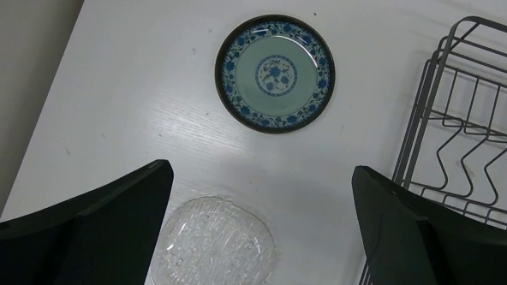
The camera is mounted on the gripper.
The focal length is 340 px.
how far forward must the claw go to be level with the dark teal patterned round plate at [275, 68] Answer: 0.257 m.
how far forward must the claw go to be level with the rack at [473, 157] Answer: 0.178 m.
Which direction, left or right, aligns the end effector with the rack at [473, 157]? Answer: Right.
